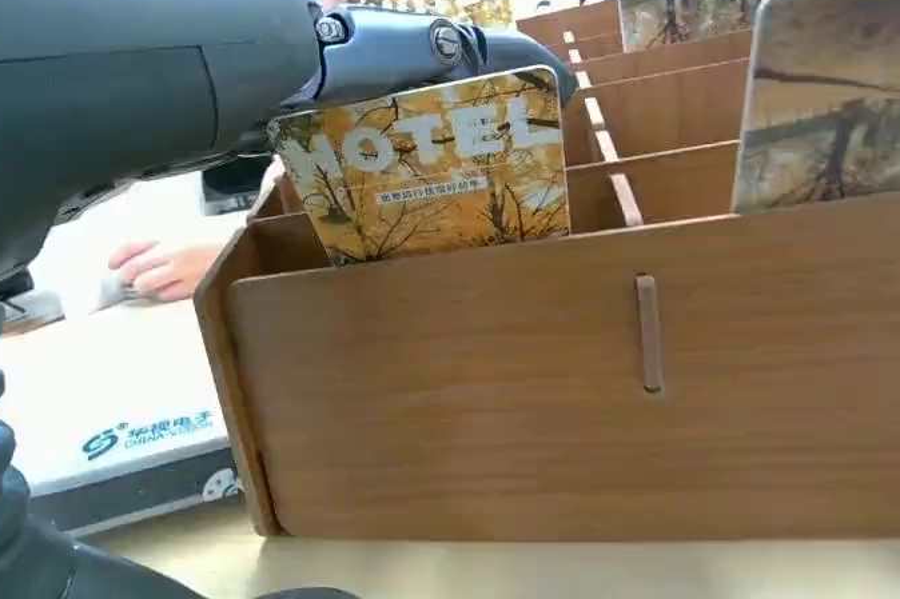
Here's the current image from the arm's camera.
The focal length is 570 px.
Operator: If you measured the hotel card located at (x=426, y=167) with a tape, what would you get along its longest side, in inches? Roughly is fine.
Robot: 2in
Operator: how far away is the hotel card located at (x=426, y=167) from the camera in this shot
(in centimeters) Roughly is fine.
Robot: 12cm
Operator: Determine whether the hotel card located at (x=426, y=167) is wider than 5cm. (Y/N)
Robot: N
